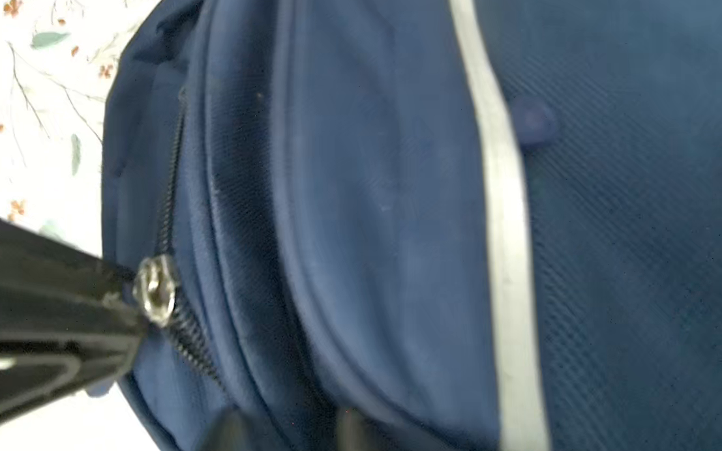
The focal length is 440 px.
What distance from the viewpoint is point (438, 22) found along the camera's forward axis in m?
0.123

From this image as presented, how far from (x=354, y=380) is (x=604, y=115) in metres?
0.087

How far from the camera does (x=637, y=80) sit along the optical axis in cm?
12.6

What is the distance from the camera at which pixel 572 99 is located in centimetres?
11.9

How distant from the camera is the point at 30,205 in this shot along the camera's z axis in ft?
0.811

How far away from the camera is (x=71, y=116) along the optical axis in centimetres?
26.5

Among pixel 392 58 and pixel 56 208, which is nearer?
pixel 392 58

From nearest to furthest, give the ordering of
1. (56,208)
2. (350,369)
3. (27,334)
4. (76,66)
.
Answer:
(27,334) → (350,369) → (56,208) → (76,66)

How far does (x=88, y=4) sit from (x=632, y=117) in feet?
1.137

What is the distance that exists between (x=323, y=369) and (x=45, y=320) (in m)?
0.054

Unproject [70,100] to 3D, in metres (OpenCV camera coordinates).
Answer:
(-0.199, -0.080, 0.269)

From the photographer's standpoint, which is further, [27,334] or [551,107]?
[551,107]

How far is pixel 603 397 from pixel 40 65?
1.170 feet

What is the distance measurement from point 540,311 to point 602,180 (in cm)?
3.5

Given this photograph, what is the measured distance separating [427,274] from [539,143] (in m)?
0.041

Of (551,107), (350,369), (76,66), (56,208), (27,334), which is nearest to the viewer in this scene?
(27,334)

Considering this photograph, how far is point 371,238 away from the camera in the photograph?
0.099 m

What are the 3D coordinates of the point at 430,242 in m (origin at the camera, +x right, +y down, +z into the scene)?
(0.014, 0.003, 0.102)

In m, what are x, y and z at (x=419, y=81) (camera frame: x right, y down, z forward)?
(0.014, -0.035, 0.114)

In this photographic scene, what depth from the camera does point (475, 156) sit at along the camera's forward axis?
106 mm

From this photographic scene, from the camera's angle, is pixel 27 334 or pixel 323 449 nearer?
pixel 27 334

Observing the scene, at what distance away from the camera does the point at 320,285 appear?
91mm

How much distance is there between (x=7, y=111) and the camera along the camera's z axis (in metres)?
0.265
